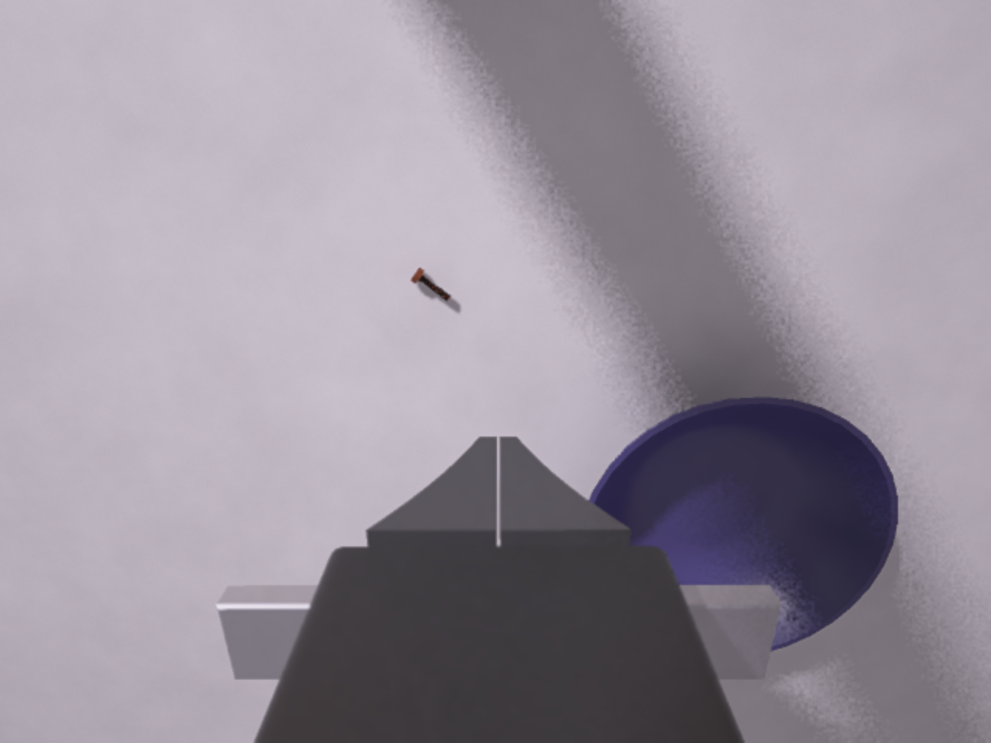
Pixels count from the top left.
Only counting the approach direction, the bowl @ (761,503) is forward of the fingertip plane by 4in.
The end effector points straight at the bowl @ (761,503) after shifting 5in right and 3in down.
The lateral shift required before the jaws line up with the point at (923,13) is 7in right.
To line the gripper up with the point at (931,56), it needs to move 7in right.
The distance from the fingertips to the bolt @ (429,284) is 4in.
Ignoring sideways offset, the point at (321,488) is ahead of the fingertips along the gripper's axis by 4in.
